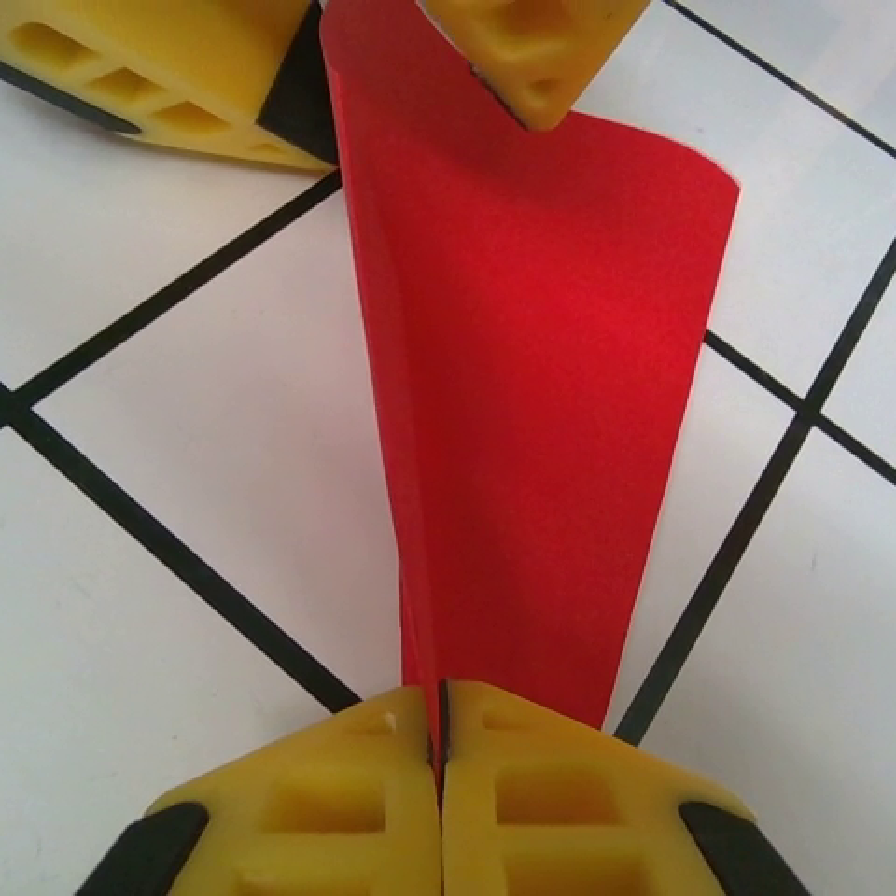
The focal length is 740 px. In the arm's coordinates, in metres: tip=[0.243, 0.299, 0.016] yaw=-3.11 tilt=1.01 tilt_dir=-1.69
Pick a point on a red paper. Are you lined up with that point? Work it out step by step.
Red paper: at (540, 269)
Where the gripper would land, going straight down: (426, 739)
Gap right in the picture ≈ 0.021 m
Gap up in the picture ≈ 0.081 m
Picture right, in the arm's axes = (cos(yaw), sin(yaw)) = (cos(-3.11), sin(-3.11)) = (-1.000, -0.032)
Picture up, in the arm's axes = (-sin(yaw), cos(yaw)) = (0.032, -1.000)
Move = gap right × picture right + gap up × picture up = 0.021 × (-1.000, -0.032) + 0.081 × (0.032, -1.000) = (-0.018, -0.082) m
Target = tip + move = (0.243, 0.299) + (-0.018, -0.082) = (0.225, 0.217) m
Distance to move = √((-0.018)² + (-0.082)²) = 0.084 m
Lined up (within 0.02 m)? 0.084 ≥ 0.02, so no
